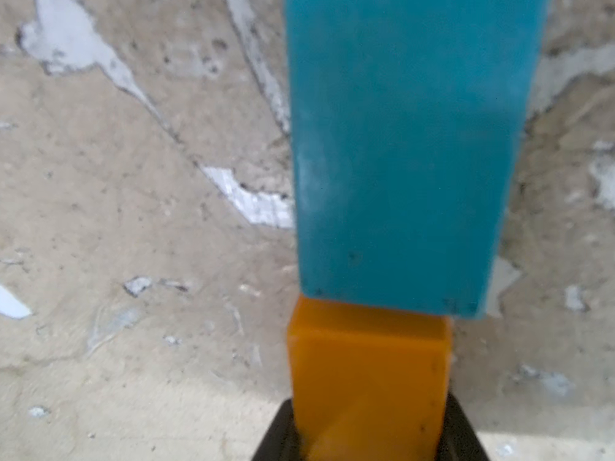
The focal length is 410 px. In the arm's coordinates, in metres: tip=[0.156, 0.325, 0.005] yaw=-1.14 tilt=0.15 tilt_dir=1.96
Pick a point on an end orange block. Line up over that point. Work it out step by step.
End orange block: at (369, 364)
Where the gripper would land: (367, 419)
Error right in the picture ≈ 0.002 m
Error up in the picture ≈ 0.029 m
Picture right, in the arm's axes = (cos(yaw), sin(yaw)) = (cos(-1.14), sin(-1.14)) = (0.418, -0.909)
Picture up, in the arm's axes = (-sin(yaw), cos(yaw)) = (0.909, 0.418)
Move = error right × picture right + error up × picture up = 0.002 × (0.418, -0.909) + 0.029 × (0.909, 0.418) = (0.027, 0.010) m
New position = tip + move = (0.156, 0.325) + (0.027, 0.010) = (0.183, 0.335) m
Distance to move = √(0.027² + 0.010²) = 0.029 m
Lined up before the move (within 0.02 m)? 0.029 ≥ 0.02, so no
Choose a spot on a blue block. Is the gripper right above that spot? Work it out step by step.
Blue block: at (409, 73)
Where the gripper would land: (367, 419)
Error right in the picture ≈ 0.006 m
Error up in the picture ≈ 0.076 m
Picture right, in the arm's axes = (cos(yaw), sin(yaw)) = (cos(-1.14), sin(-1.14)) = (0.418, -0.909)
Picture up, in the arm's axes = (-sin(yaw), cos(yaw)) = (0.909, 0.418)
Move = error right × picture right + error up × picture up = 0.006 × (0.418, -0.909) + 0.076 × (0.909, 0.418) = (0.072, 0.026) m
New position = tip + move = (0.156, 0.325) + (0.072, 0.026) = (0.228, 0.351) m
Distance to move = √(0.072² + 0.026²) = 0.077 m
Lined up (within 0.02 m)? 0.077 ≥ 0.02, so no
